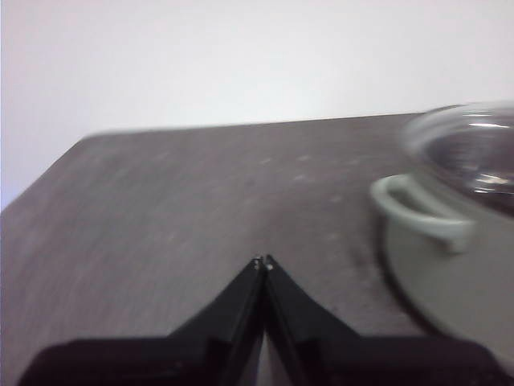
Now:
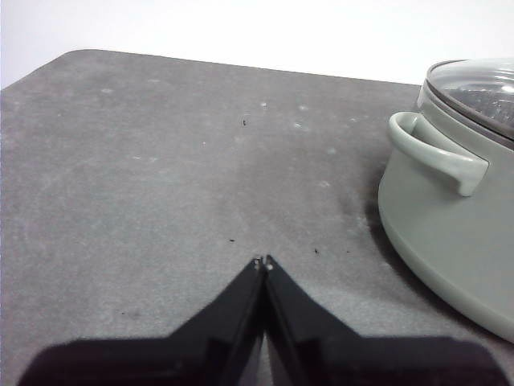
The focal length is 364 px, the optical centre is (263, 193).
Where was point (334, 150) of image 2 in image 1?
[339, 198]
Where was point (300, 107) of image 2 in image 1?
[301, 158]
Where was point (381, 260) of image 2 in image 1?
[399, 310]
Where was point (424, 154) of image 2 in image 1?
[413, 219]
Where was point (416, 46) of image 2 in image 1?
[404, 79]
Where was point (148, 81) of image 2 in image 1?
[158, 155]
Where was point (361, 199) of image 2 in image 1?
[372, 248]
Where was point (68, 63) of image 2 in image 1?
[83, 149]
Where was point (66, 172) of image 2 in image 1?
[93, 263]
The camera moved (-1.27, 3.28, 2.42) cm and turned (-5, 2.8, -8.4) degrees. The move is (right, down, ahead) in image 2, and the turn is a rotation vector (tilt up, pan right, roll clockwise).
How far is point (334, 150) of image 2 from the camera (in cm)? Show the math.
Match in image 1: (339, 198)
Lens distortion: small
Corrected for the turn = (339, 198) rotated by (5, -2.8, 8.4) degrees = (322, 176)
Disparity in y = 176 - 150 = 26 px
Pixels from centre = 176 - 193 = -17 px
Depth = (focal length · move down - pixels from centre · move ahead) / disparity = (364 · 3.28 - (-17) · 2.42) / 26 = (1193.92 - (-41.14)) / 26 = 1235.06 / 26 = 47.5 cm
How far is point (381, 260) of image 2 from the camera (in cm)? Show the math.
Match in image 1: (399, 310)
Lens distortion: small
Corrected for the turn = (399, 310) rotated by (5, -2.8, 8.4) degrees = (361, 291)
Disparity in y = 291 - 260 = 31 px
Pixels from centre = 291 - 193 = 98 px
Depth = (focal length · move down - pixels from centre · move ahead) / disparity = (364 · 3.28 - 98 · 2.42) / 31 = (1193.92 - 237.16) / 31 = 956.76 / 31 = 30.9 cm
